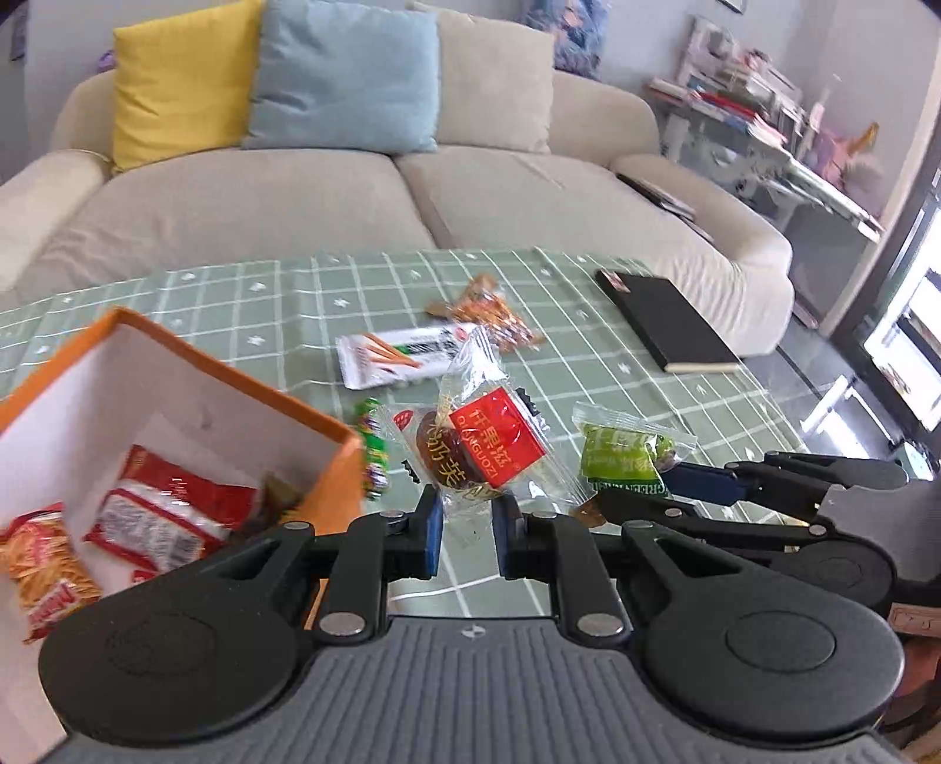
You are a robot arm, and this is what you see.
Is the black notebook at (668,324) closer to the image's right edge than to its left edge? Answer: yes
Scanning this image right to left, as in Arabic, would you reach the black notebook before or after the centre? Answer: before
